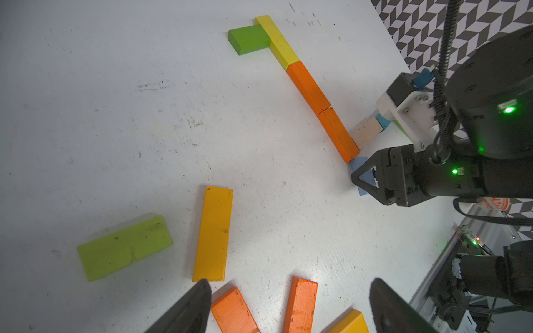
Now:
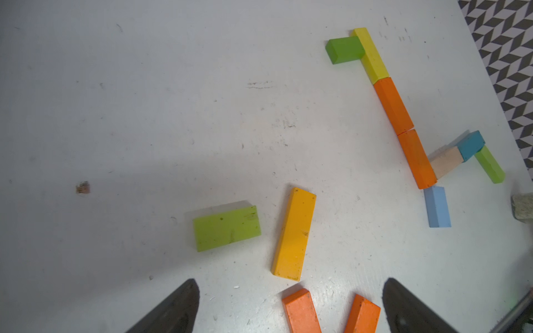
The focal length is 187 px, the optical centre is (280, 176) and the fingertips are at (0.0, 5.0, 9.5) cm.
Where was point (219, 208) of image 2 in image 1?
[117, 227]
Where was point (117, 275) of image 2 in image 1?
out of view
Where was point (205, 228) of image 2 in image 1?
[95, 253]
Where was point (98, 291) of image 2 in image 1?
out of view
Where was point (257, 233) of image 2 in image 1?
[167, 243]
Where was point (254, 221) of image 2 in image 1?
[160, 231]
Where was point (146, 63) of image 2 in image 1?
out of view
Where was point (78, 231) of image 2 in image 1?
out of view
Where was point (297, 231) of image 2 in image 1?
[214, 231]
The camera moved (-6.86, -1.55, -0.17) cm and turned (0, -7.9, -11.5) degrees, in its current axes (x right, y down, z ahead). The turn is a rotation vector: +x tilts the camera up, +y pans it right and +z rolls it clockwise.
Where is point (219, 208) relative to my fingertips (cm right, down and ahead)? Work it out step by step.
Same point in image 1: (117, 227)
Lens distortion: small
Corrected for the turn = (117, 227) rotated by (0, 7.9, 11.5) degrees = (152, 194)
Disparity in x = 152 - 219 = -67 px
Pixels from centre = 152 - 280 = -128 px
Depth = (focal length · move right - pixels from centre · move ahead) / disparity = (187 · (-6.86) - (-128) · (-0.17)) / (-67) = (-1282.82 - 21.76) / (-67) = -1304.58 / (-67) = 19.5 cm
Right of the camera ≈ -6.4 cm
Down from the camera ≈ 3.1 cm
From the fingertips = (right, down, depth) - fingertips = (-6.4, 3.1, 19.5) - (0.0, 5.0, 9.5) = (-6.4, -1.9, 10.0) cm
Would the fingertips close on that exact spot? no
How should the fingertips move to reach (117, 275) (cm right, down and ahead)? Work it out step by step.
Same point in image 1: out of view, so can't triangulate
Estimated depth ≈ 15.7 cm
Right of the camera ≈ -13.9 cm
Down from the camera ≈ 7.9 cm
From the fingertips = (right, down, depth) - fingertips = (-13.9, 7.9, 15.7) - (0.0, 5.0, 9.5) = (-13.9, 2.9, 6.2) cm
Would the fingertips close on that exact spot? no
